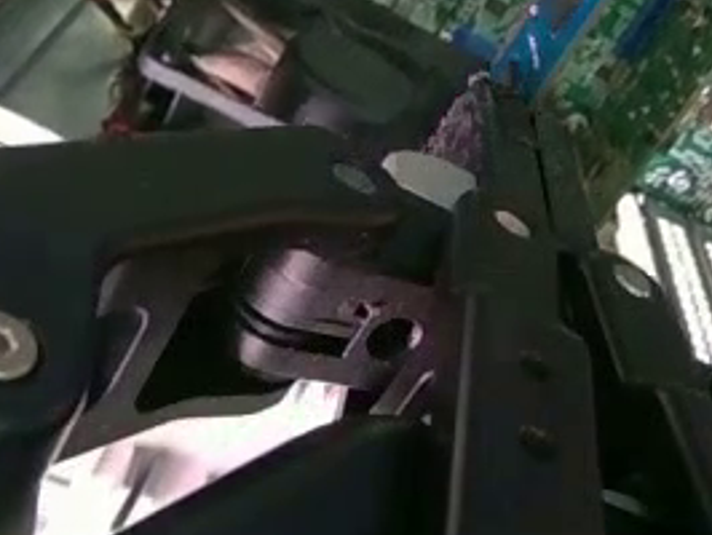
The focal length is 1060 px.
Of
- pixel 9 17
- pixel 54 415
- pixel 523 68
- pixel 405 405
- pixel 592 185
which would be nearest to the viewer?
pixel 54 415

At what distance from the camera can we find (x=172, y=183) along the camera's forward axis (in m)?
0.099

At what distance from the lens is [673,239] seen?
364mm

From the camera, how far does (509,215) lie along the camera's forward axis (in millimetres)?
128

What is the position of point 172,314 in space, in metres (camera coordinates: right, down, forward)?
(-0.017, 0.004, 0.102)

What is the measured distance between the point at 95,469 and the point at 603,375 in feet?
1.377

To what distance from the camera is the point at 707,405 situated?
0.324 feet

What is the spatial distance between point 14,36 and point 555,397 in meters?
0.210

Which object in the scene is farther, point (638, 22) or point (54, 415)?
point (638, 22)

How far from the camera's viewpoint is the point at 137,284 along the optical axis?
9.4cm

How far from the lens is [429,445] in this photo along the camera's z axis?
8.8 cm

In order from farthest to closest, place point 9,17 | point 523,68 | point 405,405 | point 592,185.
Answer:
point 592,185 > point 9,17 > point 523,68 > point 405,405

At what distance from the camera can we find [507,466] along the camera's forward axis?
80 millimetres

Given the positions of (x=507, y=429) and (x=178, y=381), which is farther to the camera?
(x=178, y=381)

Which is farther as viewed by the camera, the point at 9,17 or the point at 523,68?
the point at 9,17

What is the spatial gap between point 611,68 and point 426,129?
123 mm

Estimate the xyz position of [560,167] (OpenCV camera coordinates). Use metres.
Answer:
(0.029, -0.014, 0.145)

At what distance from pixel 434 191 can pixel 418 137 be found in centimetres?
12.5

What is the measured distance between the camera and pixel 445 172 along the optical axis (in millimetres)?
135

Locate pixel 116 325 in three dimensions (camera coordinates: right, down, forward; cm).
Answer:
(-2.1, 0.5, 9.5)

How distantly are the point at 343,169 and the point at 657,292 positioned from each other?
0.133 feet

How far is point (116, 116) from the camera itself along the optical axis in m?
0.233

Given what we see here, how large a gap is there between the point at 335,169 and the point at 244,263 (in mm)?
15
